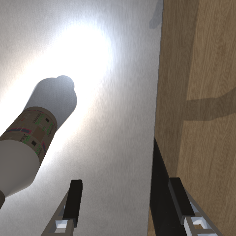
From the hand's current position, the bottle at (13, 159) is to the left.
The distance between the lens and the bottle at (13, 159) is 27cm.
